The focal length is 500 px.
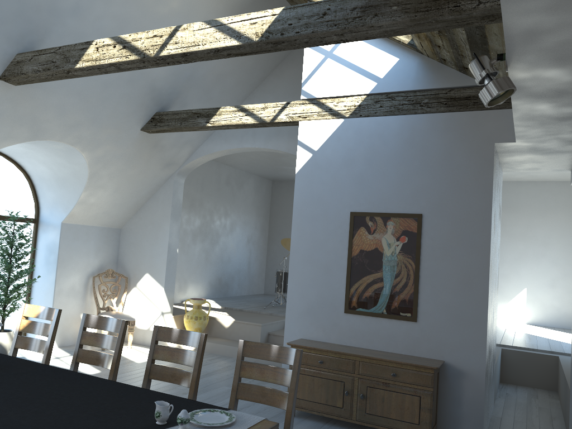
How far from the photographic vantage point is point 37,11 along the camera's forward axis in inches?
179

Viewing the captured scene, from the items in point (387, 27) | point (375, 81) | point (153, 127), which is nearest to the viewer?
point (387, 27)

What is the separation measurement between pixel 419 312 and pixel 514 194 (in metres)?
6.77

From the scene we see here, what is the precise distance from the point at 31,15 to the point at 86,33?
0.57 metres

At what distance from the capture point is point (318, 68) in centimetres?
551

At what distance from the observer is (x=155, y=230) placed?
794 cm

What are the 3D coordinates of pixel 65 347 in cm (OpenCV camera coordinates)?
(-324, 195, 727)

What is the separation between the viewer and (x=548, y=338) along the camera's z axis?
26.7ft

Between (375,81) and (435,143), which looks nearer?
(435,143)

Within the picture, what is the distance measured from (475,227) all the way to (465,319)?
855 mm

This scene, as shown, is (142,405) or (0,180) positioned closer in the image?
(142,405)

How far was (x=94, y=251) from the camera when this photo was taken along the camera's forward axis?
7762 mm

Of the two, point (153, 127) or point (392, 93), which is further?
point (153, 127)

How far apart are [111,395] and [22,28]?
3581 millimetres

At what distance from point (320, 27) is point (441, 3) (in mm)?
779

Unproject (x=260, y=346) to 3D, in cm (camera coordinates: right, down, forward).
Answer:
(-17, 89, 332)

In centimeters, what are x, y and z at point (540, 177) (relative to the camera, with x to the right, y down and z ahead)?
(503, -73, 980)

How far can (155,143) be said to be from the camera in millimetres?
7024

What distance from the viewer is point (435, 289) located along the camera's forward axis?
186 inches

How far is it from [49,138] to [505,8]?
17.1 feet

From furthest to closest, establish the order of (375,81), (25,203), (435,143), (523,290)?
(523,290) > (25,203) > (375,81) > (435,143)

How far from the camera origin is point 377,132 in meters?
5.13

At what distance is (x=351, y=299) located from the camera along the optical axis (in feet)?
16.6
